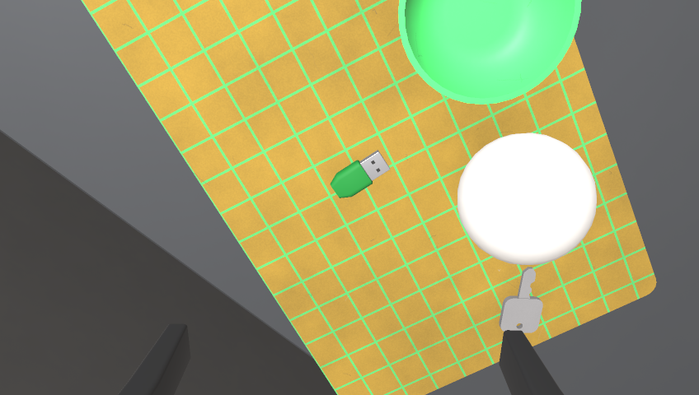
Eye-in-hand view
which of the bowl at (486, 44) and the key at (522, 307) does the camera see from farther away
Use a full sentence.
Between the key at (522, 307) and the bowl at (486, 44), the one that lies farther from the camera is the key.
From where this photo was taken, how far away is the ball at (527, 198) in mm? Use a full sentence.
The distance between the camera and the ball at (527, 198) comes out to 234 mm.
How far off is the spot at (685, 85) from whoever took this picture in mm? Use a full sentence.
Measured from the camera, the spot at (685, 85) is 286 mm away.
What's the depth to the plug at (358, 175) in mm? Use a full sentence.
The plug at (358, 175) sits 284 mm from the camera.
ok so the spot at (333, 364) and the spot at (347, 137), which one is further away from the camera in this shot
Use a full sentence.
Of the spot at (333, 364) and the spot at (347, 137), the camera is farther from the spot at (333, 364).
What's the distance from my viewpoint to the spot at (390, 111) in mm? Use a full sentence.
The distance between the lens and the spot at (390, 111) is 281 mm.
Please identify which of the spot at (253, 28) and the spot at (127, 252) is nearest the camera. Use a full sentence.
Between the spot at (253, 28) and the spot at (127, 252), the lens is nearest to the spot at (253, 28).
